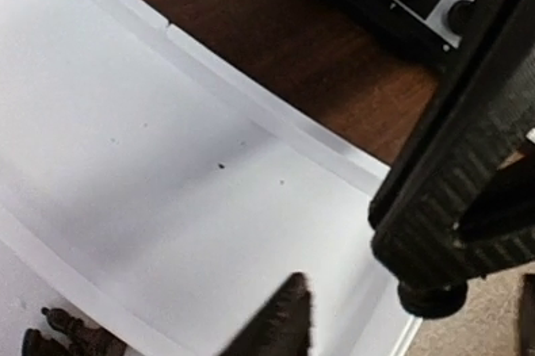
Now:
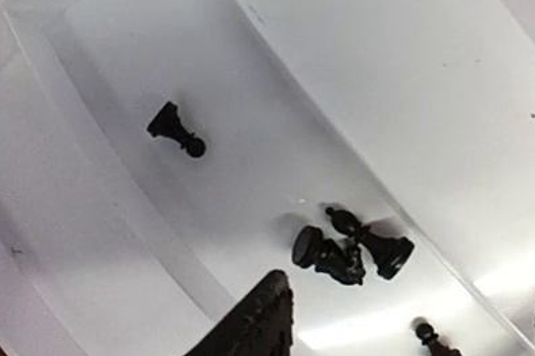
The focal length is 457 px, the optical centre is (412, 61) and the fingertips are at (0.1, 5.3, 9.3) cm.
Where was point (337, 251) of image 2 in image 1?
[61, 349]
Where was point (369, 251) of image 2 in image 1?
[81, 344]
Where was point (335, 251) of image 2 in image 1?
[58, 350]
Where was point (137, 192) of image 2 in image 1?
out of view
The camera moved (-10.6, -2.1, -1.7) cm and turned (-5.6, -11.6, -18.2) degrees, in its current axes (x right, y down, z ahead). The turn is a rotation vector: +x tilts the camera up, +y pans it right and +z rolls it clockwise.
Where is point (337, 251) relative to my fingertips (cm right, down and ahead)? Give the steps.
Match in image 1: (61, 349)
Lens distortion: too large to triangulate
Depth by eye ~ 16.7 cm
Right of the camera ~ -2.9 cm
Down from the camera ~ 7.4 cm
From the fingertips = (right, down, depth) - fingertips = (-2.9, 7.4, 16.7) - (0.1, 5.3, 9.3) = (-3.0, 2.1, 7.4) cm
Would the fingertips close on that exact spot? no
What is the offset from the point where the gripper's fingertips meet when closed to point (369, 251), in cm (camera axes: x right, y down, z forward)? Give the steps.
Match in image 1: (81, 344)
Lens distortion: too large to triangulate
Depth by eye ~ 17.0 cm
Right of the camera ~ -1.7 cm
Down from the camera ~ 7.5 cm
From the fingertips = (right, down, depth) - fingertips = (-1.7, 7.5, 17.0) - (0.1, 5.3, 9.3) = (-1.8, 2.2, 7.7) cm
Would the fingertips close on that exact spot? no
